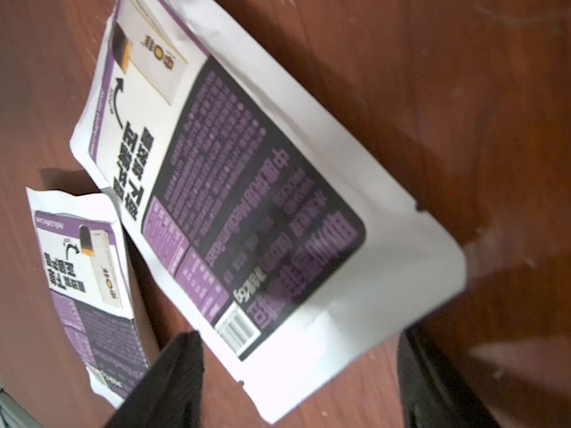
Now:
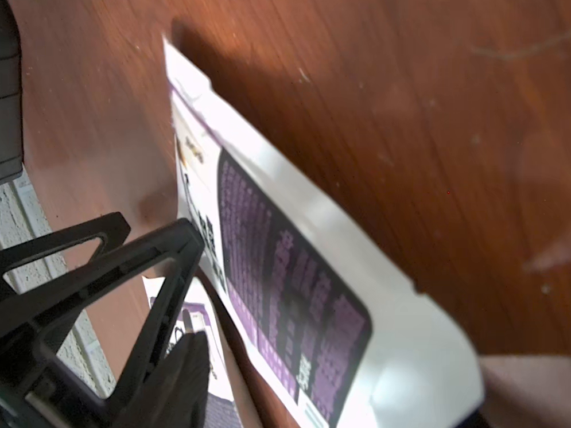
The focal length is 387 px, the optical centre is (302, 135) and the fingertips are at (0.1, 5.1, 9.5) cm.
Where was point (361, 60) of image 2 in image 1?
out of view
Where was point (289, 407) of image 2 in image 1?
[197, 324]
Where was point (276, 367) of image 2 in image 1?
[200, 286]
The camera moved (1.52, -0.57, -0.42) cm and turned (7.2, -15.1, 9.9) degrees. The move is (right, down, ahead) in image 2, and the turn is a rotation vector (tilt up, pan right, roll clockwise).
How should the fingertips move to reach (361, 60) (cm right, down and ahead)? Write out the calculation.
Same point in image 1: out of view, so can't triangulate
Depth by eye ≈ 7.8 cm
Right of the camera = (x - centre x) · depth / focal length = (361 - 302) · 7.8 / 387 = 1.2 cm
Down from the camera = (y - centre y) · depth / focal length = (60 - 135) · 7.8 / 387 = -1.5 cm
From the fingertips = (right, down, depth) - fingertips = (1.2, -1.5, 7.8) - (0.1, 5.1, 9.5) = (1.1, -6.6, -1.7) cm
Between the fingers? no
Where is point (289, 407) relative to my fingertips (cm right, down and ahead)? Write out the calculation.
Same point in image 1: (197, 324)
Lens distortion: small
With the camera's turn undone = (197, 324) rotated by (-7.2, 15.1, -9.9) degrees = (337, 390)
Parallax in x = 337 - 289 = 48 px
Pixels from centre = 337 - 302 = 35 px
Depth = (focal length · move right - pixels from centre · move ahead) / parallax = (387 · 1.52 - 35 · (-0.42)) / 48 = (588.24 - (-14.7)) / 48 = 602.94 / 48 = 12.6 cm
Right of the camera ≈ -0.4 cm
Down from the camera ≈ 8.2 cm
From the fingertips = (right, down, depth) - fingertips = (-0.4, 8.2, 12.6) - (0.1, 5.1, 9.5) = (-0.5, 3.1, 3.1) cm
Between the fingers? no
